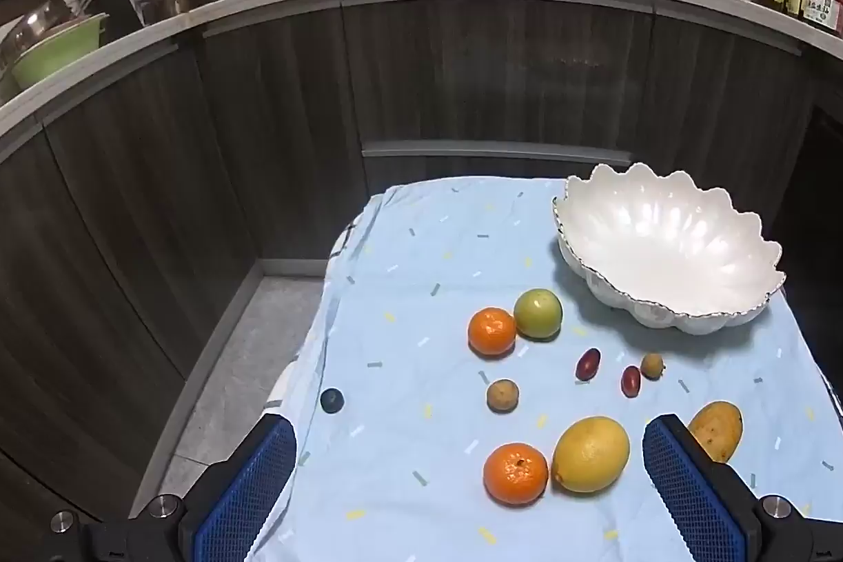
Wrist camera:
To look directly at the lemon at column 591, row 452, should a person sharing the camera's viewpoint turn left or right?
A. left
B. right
B
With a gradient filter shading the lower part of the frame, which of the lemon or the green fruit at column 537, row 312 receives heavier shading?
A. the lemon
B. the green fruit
A
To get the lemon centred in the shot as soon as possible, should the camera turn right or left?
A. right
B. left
A
